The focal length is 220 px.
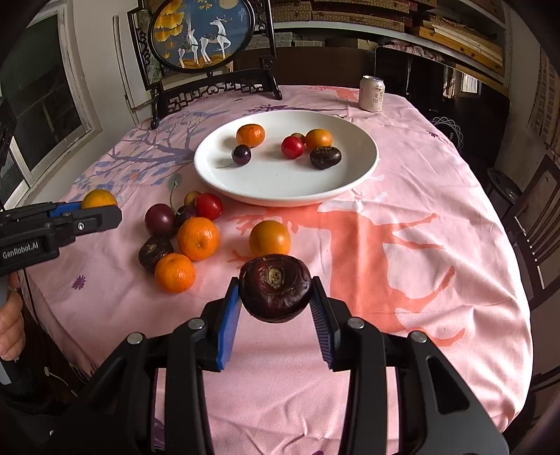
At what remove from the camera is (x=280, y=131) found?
351 millimetres

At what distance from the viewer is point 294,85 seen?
2.079ft

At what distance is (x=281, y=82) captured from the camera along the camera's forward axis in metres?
1.060

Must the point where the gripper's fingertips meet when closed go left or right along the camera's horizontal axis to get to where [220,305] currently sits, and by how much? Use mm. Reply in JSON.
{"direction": "left", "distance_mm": 27}

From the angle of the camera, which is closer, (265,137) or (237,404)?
(237,404)

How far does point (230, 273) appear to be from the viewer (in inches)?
7.54

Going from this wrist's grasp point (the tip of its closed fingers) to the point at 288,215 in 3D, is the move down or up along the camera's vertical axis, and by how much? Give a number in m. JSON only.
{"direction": "up", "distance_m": 0.050}

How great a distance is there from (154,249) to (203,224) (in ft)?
0.200

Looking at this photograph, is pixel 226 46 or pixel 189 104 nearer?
pixel 226 46

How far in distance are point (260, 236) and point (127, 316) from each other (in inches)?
6.05

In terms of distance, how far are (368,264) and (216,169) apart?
22.6 centimetres

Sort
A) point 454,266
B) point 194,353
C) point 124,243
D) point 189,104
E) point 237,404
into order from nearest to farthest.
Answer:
point 194,353 → point 237,404 → point 454,266 → point 124,243 → point 189,104

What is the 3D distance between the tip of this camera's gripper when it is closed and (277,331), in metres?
0.049

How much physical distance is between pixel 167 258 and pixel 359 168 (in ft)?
0.777

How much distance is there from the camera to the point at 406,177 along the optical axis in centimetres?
25.8

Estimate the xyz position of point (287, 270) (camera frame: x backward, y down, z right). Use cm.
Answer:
(-11.4, 2.2, 0.6)

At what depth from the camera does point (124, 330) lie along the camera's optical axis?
0.147 meters

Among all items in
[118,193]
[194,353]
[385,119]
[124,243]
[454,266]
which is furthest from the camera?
[385,119]

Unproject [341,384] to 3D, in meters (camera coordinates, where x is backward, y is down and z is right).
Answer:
(-0.115, 0.107, 0.045)

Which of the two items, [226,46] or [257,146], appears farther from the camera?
[226,46]

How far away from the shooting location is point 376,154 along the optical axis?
24.2 centimetres

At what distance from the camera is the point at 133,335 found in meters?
0.063

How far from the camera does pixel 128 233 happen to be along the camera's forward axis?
233 millimetres

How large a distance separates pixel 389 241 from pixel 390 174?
0.122m

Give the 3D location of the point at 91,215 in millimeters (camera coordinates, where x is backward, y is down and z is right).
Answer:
(-109, -9, -130)

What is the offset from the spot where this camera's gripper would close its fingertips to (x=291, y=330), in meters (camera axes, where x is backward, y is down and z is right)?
(-0.024, 0.042, 0.010)

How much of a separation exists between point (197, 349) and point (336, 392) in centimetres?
10.7
